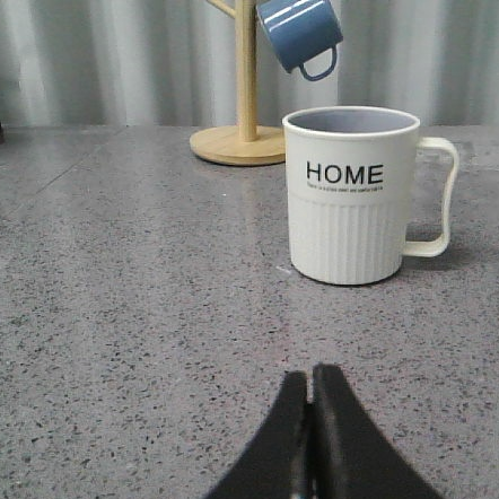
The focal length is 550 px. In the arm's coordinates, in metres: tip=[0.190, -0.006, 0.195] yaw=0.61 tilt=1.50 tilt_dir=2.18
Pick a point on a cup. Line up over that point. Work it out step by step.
Cup: at (353, 195)
Spot straight below the gripper: below the picture
Offset right in the picture ≈ 0.025 m
Offset up in the picture ≈ 0.212 m
Picture right, in the arm's axes = (cos(yaw), sin(yaw)) = (cos(0.61), sin(0.61)) = (0.820, 0.573)
Picture up, in the arm's axes = (-sin(yaw), cos(yaw)) = (-0.573, 0.820)
Move = offset right × picture right + offset up × picture up = 0.025 × (0.820, 0.573) + 0.212 × (-0.573, 0.820) = (-0.101, 0.188) m
Goal = tip + move = (0.190, -0.006) + (-0.101, 0.188) = (0.089, 0.182) m
Distance to move = √((-0.101)² + 0.188²) = 0.213 m
Lined up before the move (within 0.02 m)? 0.213 ≥ 0.02, so no
